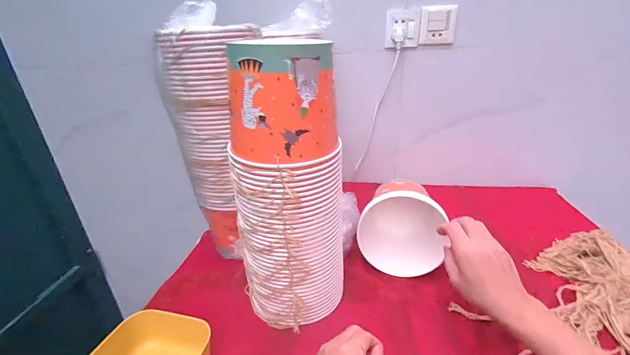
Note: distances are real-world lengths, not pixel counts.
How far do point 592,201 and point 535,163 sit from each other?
16.2 centimetres

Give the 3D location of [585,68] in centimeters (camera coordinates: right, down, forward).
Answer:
(61.6, -24.7, 66.6)

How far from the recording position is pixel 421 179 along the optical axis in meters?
0.92

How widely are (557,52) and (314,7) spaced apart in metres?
0.61

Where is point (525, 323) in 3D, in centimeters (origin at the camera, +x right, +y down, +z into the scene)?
(22.8, 15.8, 31.7)

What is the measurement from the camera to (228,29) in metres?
0.45

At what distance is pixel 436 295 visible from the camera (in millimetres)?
502

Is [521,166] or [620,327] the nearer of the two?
[620,327]

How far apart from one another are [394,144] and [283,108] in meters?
0.63

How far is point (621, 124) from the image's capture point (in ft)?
1.99

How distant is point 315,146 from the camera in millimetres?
362

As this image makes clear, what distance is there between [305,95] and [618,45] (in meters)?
0.70

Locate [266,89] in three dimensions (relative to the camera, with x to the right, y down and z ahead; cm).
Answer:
(-5.4, -9.7, 32.6)

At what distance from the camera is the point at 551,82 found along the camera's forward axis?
0.74 meters

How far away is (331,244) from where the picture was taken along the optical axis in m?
0.46

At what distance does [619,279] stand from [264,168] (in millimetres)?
601

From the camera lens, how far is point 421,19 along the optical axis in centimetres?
74.1

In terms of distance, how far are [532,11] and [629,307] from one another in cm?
72.5

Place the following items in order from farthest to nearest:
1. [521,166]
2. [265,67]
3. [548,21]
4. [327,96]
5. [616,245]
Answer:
[521,166]
[548,21]
[616,245]
[327,96]
[265,67]

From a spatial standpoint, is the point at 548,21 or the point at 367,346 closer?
the point at 367,346

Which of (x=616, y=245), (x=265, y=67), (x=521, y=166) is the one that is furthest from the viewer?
(x=521, y=166)

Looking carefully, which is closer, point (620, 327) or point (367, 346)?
point (367, 346)

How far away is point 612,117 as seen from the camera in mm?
623
